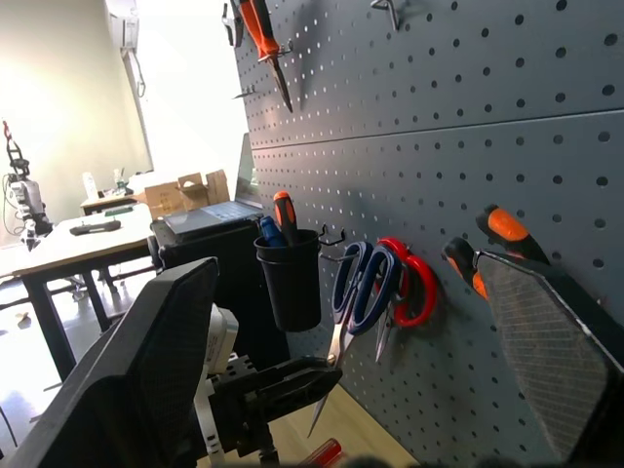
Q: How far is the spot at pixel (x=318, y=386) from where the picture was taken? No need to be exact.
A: 34 cm
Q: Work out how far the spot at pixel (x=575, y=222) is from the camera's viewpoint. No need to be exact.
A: 23 cm
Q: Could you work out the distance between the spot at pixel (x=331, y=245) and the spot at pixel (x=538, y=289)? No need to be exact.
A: 42 cm
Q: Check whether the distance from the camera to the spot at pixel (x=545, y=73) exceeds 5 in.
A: yes
